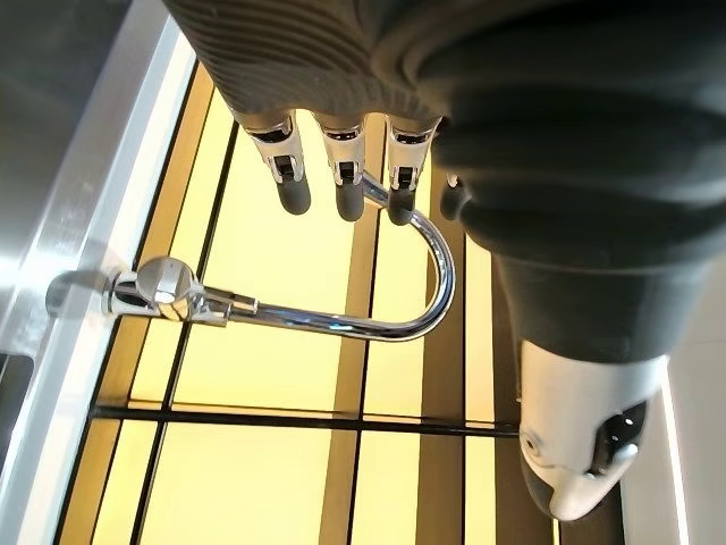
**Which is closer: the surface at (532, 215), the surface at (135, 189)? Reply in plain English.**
Of the surface at (532, 215) and the surface at (135, 189), the shallower in depth is the surface at (532, 215).

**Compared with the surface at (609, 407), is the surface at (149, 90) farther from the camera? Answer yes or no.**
Yes

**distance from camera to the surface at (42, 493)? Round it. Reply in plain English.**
Along the camera's viewing axis, the surface at (42, 493) is 26 centimetres out.

